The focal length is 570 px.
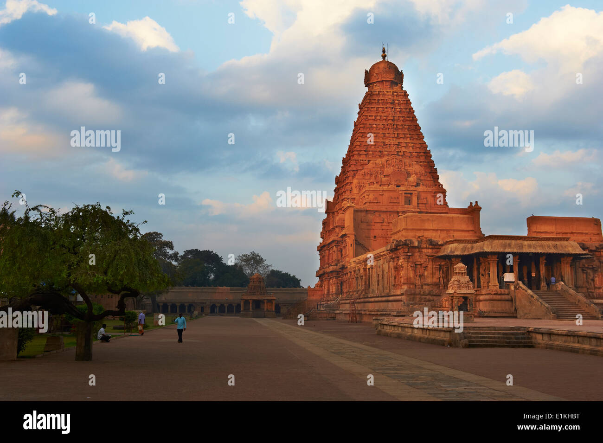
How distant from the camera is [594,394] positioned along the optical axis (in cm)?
1180

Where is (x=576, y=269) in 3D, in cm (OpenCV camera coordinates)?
(2568, 450, 5284)

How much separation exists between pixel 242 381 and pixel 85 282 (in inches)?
253

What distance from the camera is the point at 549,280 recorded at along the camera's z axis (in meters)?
52.0

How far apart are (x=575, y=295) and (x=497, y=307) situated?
235 inches

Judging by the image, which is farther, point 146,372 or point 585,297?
point 585,297

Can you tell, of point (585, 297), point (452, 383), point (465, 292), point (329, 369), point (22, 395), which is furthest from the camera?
point (585, 297)

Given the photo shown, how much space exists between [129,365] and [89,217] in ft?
16.9

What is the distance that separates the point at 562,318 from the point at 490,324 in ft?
38.3

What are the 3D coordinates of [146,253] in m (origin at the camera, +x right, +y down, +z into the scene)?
(-5.04, 1.04, 18.45)

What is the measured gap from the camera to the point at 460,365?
17.8m

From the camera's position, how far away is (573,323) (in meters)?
34.8

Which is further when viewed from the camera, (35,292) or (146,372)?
(35,292)

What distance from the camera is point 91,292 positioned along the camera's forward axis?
64.9ft

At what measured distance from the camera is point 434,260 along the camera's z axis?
5416 cm

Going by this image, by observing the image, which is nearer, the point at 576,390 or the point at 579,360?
the point at 576,390

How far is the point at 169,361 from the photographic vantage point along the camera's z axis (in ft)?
62.6

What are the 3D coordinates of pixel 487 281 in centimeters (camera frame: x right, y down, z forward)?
(1643, 532, 4997)

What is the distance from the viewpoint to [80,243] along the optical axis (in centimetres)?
1872

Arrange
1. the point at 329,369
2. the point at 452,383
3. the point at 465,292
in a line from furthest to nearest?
the point at 465,292
the point at 329,369
the point at 452,383

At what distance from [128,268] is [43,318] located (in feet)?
61.3

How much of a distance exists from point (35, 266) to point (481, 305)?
126 ft

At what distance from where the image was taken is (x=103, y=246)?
1803 cm
